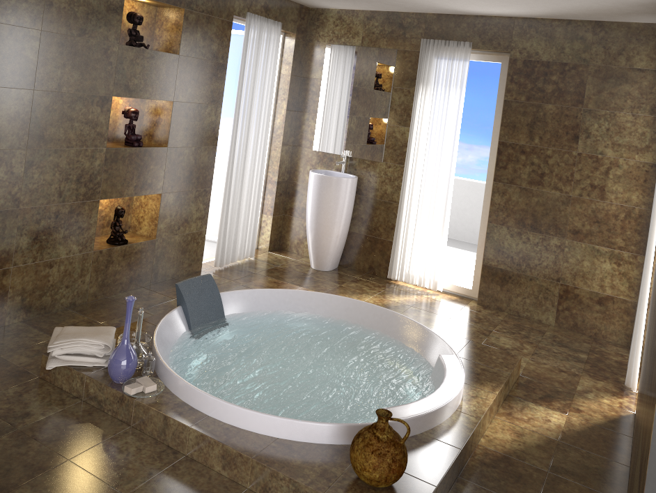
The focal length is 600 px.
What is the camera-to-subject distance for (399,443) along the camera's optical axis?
2.58m

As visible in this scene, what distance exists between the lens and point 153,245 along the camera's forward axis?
4.75 m

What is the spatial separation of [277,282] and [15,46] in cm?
254

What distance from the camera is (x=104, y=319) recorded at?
4.12 m

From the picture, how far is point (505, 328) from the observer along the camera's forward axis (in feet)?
16.3

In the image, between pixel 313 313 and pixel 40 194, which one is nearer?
pixel 40 194

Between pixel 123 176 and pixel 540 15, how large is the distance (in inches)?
138

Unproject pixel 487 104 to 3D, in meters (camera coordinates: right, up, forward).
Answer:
(5.33, 4.66, 19.59)

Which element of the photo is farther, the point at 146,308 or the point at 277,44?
the point at 277,44

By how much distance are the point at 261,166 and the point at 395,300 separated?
1718mm

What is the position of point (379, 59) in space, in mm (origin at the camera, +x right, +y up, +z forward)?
(496, 1746, 5501)

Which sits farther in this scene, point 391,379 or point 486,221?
point 486,221

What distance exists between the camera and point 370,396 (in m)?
3.43

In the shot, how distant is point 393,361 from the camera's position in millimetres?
3886

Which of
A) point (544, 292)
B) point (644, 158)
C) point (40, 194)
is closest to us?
point (40, 194)

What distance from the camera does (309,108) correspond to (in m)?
5.96

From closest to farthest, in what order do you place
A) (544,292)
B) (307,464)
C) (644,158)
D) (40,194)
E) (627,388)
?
1. (307,464)
2. (40,194)
3. (627,388)
4. (644,158)
5. (544,292)

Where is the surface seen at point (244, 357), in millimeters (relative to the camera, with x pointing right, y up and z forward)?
(-473, -608, 3664)

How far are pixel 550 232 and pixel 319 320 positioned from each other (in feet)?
6.86

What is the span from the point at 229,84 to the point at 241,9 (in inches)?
48.0

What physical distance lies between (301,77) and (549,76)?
95.1 inches

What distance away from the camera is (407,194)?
5.59m

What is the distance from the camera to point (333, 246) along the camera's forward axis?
5699 mm
